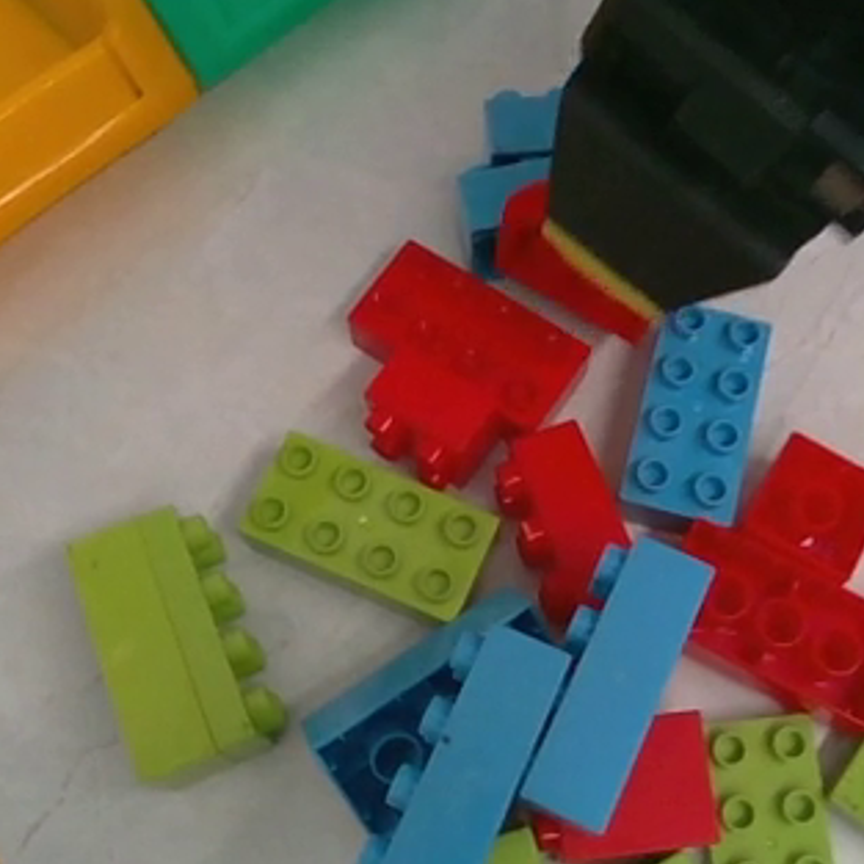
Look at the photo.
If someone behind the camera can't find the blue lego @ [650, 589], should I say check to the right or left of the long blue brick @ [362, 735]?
Right.

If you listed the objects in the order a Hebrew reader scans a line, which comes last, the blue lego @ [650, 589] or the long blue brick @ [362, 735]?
The long blue brick.

